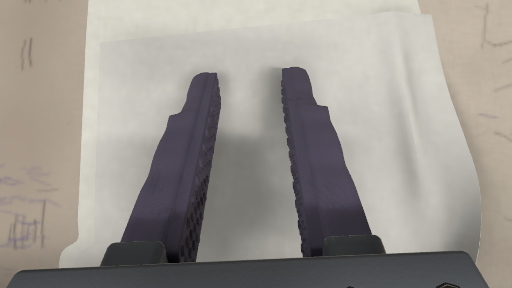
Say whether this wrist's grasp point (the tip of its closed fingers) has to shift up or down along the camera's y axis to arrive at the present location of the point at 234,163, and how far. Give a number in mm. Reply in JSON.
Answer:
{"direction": "down", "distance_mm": 37}

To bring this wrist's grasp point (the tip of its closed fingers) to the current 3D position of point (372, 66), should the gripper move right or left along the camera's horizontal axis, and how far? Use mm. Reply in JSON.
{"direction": "right", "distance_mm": 66}

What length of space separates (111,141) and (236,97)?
0.242 feet

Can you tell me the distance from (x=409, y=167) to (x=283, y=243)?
7.8cm

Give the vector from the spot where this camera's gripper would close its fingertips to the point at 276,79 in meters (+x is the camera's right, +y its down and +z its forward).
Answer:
(0.014, -0.009, 0.034)

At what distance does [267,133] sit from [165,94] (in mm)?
61

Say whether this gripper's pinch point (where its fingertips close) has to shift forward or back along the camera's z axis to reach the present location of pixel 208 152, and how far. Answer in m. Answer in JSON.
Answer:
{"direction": "back", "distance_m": 0.042}

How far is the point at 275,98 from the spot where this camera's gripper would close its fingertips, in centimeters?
3.5

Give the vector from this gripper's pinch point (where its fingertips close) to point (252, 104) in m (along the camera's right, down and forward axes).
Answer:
(0.001, 0.005, 0.033)

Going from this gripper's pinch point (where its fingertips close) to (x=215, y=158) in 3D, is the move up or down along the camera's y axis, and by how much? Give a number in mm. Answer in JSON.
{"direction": "down", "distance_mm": 34}

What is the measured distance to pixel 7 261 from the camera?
0.199 metres

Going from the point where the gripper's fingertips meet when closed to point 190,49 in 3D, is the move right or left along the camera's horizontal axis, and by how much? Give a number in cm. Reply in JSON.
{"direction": "left", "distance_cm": 3.4}

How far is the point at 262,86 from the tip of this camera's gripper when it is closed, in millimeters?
35

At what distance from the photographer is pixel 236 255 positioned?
0.194 meters

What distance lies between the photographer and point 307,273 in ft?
0.199

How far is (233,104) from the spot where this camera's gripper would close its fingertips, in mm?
35

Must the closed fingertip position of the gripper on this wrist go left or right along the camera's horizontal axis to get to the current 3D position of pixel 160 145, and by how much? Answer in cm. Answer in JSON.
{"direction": "left", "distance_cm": 2.8}

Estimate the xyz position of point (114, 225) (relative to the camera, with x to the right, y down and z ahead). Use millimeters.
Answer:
(-78, 45, 198)

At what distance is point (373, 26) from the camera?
198 millimetres

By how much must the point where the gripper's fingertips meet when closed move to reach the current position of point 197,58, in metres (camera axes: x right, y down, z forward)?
(-0.030, -0.022, 0.036)
